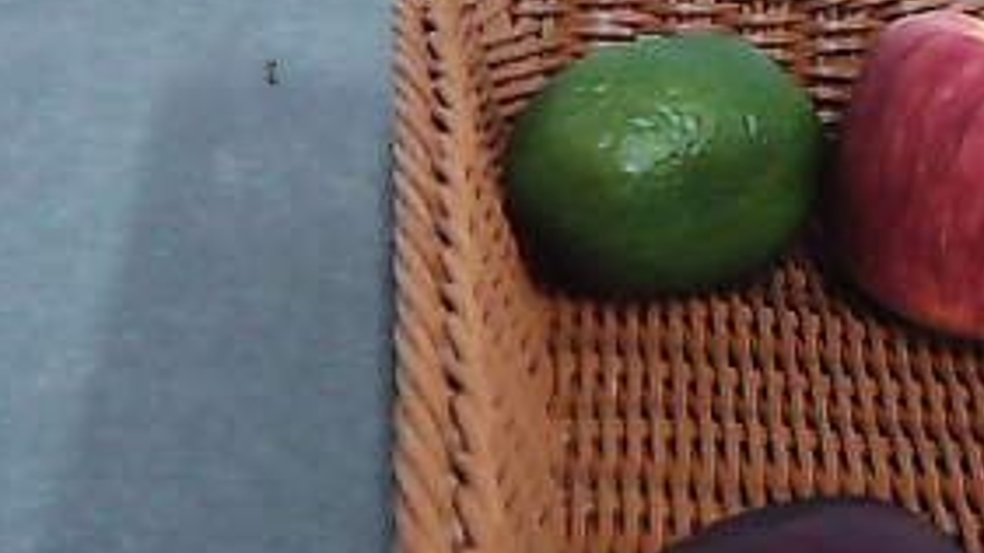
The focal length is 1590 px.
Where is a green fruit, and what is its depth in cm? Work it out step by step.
Pixel: (663, 162)
Opposite edges: (509, 162), (821, 162)
Size in the image = 821 − 509 = 312 px
Real size ≈ 7.1 cm
Depth = focal length × real size / size in the image = 1590 × 7.1 / 312 = 36.2 cm
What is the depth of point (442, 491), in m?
0.22
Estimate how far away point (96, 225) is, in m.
0.38
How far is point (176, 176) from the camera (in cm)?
40.4
